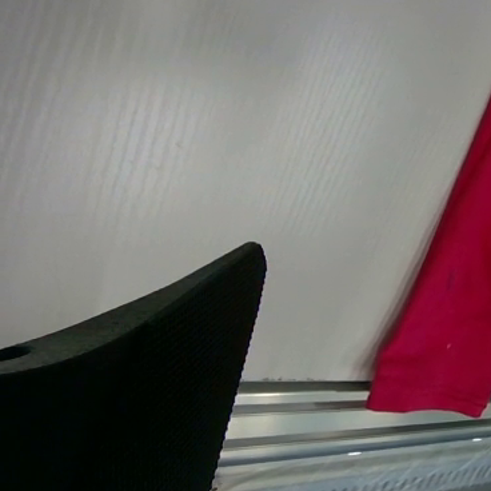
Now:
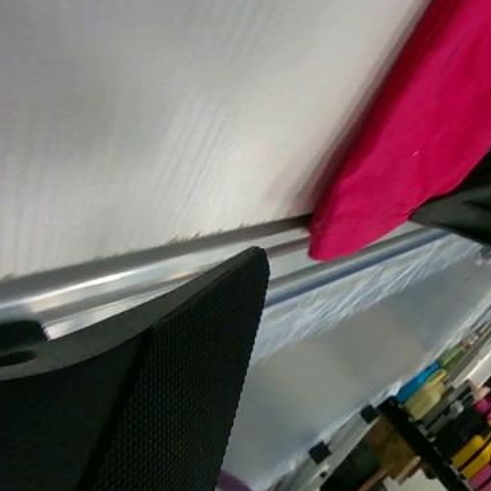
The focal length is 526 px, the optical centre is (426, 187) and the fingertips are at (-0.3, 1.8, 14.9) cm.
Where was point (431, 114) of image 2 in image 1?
[451, 317]
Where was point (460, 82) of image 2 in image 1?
[465, 297]
